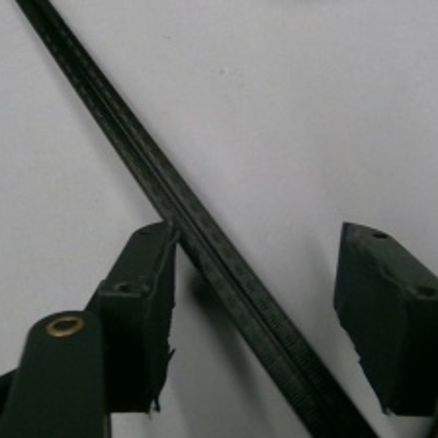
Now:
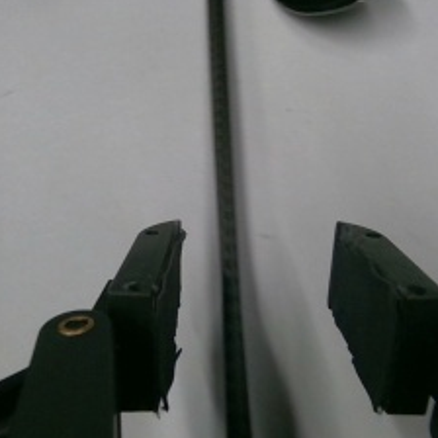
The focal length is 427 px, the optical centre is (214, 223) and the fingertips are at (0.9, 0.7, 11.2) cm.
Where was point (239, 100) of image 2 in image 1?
[169, 58]
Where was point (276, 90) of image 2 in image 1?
[211, 49]
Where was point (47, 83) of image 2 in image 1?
out of view
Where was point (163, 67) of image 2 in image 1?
[85, 16]
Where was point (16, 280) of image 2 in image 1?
out of view
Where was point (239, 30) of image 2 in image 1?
out of view
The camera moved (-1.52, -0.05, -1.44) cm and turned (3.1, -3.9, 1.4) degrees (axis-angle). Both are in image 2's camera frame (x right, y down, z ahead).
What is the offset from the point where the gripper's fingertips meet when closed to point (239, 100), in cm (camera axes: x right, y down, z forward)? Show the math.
Same point in image 1: (169, 58)
Lens distortion: small
Without the rotation = (169, 58) rotated by (-3.1, 3.9, -1.4) degrees = (195, 86)
Shift in x = 195 - 239 = -44 px
Pixels from centre = 195 - 214 = -19 px
Depth = (focal length * move right - pixels from centre * move ahead) / shift = (427 * (-1.52) - (-19) * (-1.44)) / (-44) = (-649.04 - 27.36) / (-44) = -676.4 / (-44) = 15.4 cm
Right of the camera = (x - centre x) * depth / focal length = (239 - 214) * 15.4 / 427 = 0.9 cm
Down from the camera = (y - centre y) * depth / focal length = (100 - 223) * 15.4 / 427 = -4.4 cm
From the fingertips = (right, down, depth) - fingertips = (0.9, -4.4, 15.4) - (0.9, 0.7, 11.2) = (0.0, -5.1, 4.2) cm
Would the fingertips close on that exact spot? no
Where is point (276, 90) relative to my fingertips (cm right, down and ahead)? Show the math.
Same point in image 1: (211, 49)
Lens distortion: small
Without the rotation = (211, 49) rotated by (-3.1, 3.9, -1.4) degrees = (236, 75)
Shift in x = 236 - 276 = -40 px
Pixels from centre = 236 - 214 = 22 px
Depth = (focal length * move right - pixels from centre * move ahead) / shift = (427 * (-1.52) - 22 * (-1.44)) / (-40) = (-649.04 - (-31.68)) / (-40) = -617.36 / (-40) = 15.4 cm
Right of the camera = (x - centre x) * depth / focal length = (276 - 214) * 15.4 / 427 = 2.2 cm
Down from the camera = (y - centre y) * depth / focal length = (90 - 223) * 15.4 / 427 = -4.8 cm
From the fingertips = (right, down, depth) - fingertips = (2.2, -4.8, 15.4) - (0.9, 0.7, 11.2) = (1.3, -5.5, 4.2) cm
Would the fingertips close on that exact spot? no
